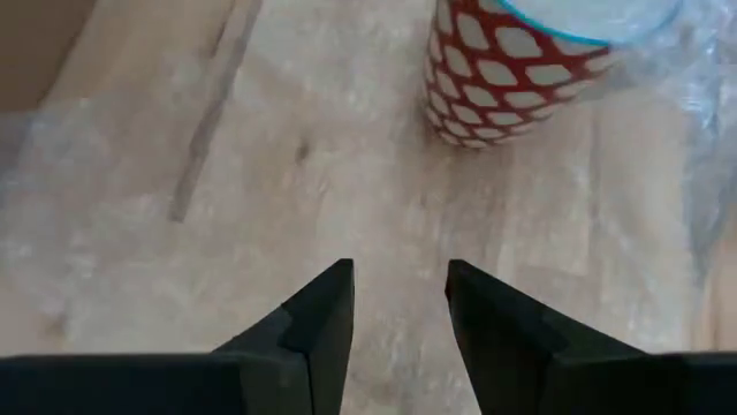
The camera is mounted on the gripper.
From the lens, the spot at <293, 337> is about 0.061 metres away.
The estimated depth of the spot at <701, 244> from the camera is 0.213 metres.
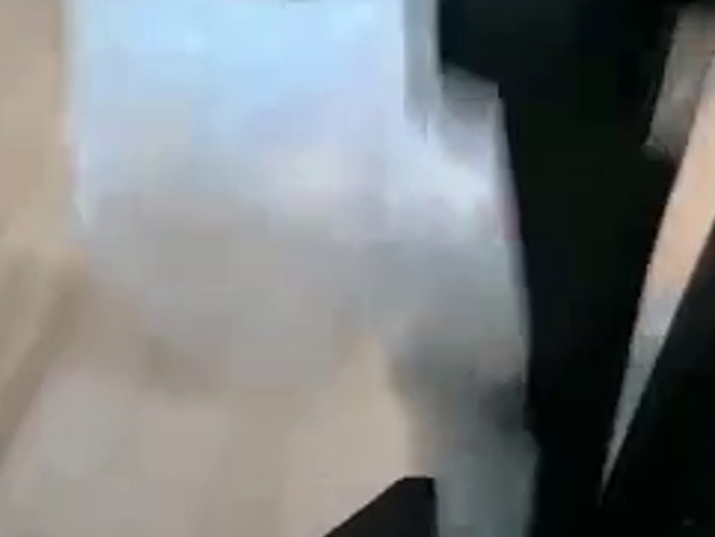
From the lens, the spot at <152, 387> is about 0.257 metres away.
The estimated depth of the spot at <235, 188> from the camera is 0.316 metres.
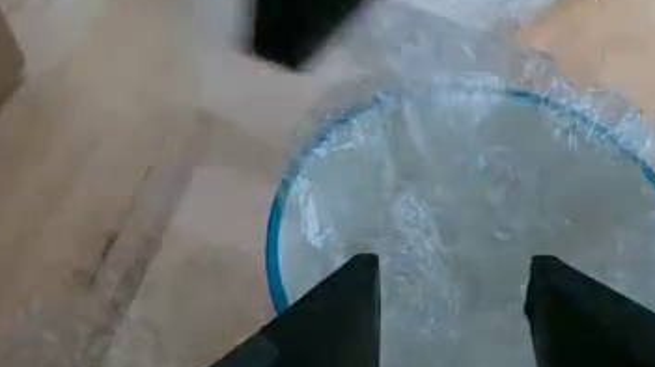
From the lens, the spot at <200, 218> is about 0.224 metres away.
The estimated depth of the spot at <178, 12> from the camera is 0.293 metres.
